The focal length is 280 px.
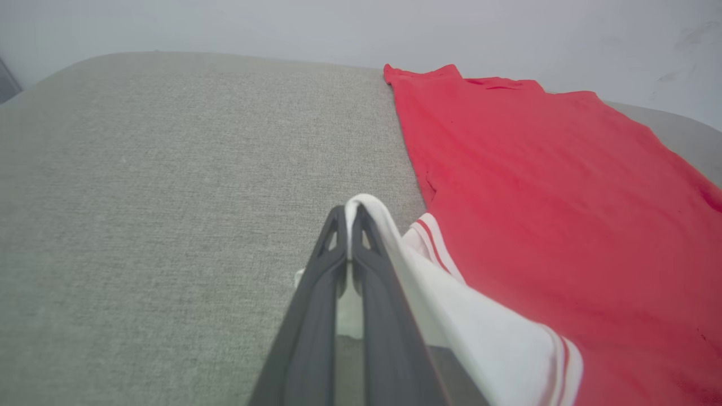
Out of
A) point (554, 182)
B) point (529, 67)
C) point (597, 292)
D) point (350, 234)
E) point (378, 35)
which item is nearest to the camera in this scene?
point (350, 234)

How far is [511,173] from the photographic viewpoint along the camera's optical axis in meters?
0.239

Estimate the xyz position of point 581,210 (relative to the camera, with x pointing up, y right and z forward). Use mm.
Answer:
(-14, 177, 218)

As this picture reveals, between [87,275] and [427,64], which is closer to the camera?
[87,275]

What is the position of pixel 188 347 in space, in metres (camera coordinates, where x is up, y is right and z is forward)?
(-0.076, -0.086, 0.132)

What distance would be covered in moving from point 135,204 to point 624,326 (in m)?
0.318

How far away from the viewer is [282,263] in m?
0.165

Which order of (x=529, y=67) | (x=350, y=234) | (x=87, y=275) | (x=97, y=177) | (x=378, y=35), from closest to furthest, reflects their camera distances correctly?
(x=350, y=234), (x=87, y=275), (x=97, y=177), (x=378, y=35), (x=529, y=67)

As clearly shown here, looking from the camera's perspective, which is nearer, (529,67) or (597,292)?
(597,292)

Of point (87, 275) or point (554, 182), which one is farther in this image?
point (554, 182)

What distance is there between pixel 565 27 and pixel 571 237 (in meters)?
0.553

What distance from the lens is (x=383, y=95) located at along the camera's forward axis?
1.071 feet

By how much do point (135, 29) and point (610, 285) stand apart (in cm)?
77.3

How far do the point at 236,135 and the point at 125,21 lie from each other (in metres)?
0.500

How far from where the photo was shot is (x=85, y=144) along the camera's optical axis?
0.213 meters

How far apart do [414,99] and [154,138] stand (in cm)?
25.6

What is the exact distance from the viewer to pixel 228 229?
174 mm

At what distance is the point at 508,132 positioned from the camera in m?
0.294

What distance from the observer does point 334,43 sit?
533 mm

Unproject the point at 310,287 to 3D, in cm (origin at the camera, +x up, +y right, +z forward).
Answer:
(-2.4, -1.3, 6.9)

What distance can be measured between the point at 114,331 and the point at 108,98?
251 mm

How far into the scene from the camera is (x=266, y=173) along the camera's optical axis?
21.0 centimetres

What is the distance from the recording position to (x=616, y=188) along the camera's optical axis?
24.3 centimetres
